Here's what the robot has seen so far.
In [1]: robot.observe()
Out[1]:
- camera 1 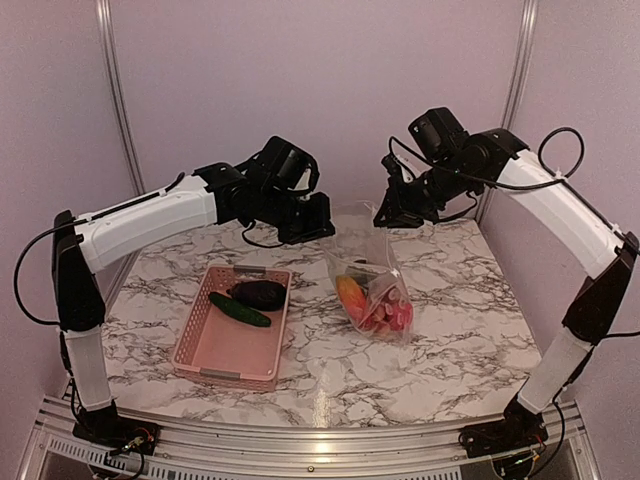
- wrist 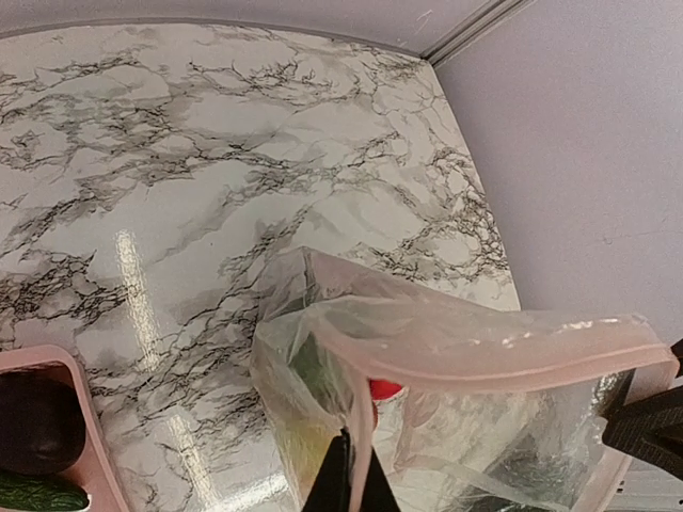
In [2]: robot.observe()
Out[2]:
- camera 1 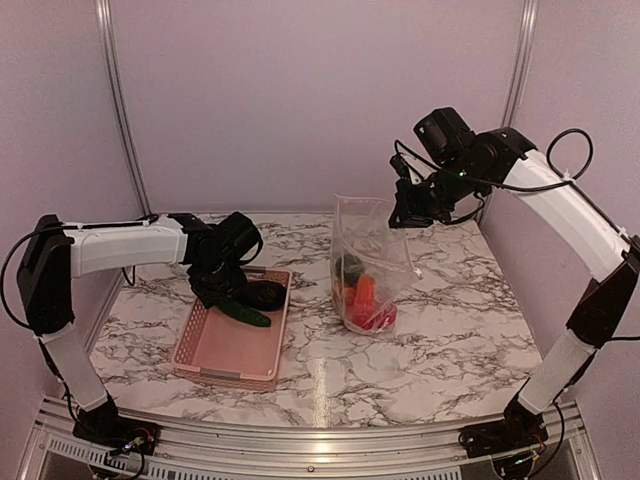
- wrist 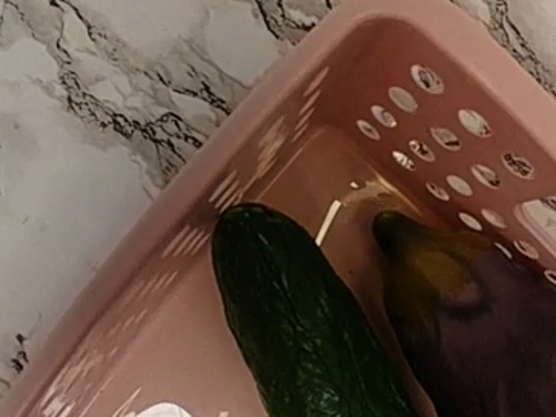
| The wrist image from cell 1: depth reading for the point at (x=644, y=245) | 43 cm. |
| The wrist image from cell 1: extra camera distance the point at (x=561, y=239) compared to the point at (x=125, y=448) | 31 cm. |
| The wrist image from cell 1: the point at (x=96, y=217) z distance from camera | 27 cm. |
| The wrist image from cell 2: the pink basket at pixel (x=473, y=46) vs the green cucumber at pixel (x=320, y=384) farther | The green cucumber. |
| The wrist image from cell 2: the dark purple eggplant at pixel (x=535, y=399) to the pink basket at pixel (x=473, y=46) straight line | 9 cm. |
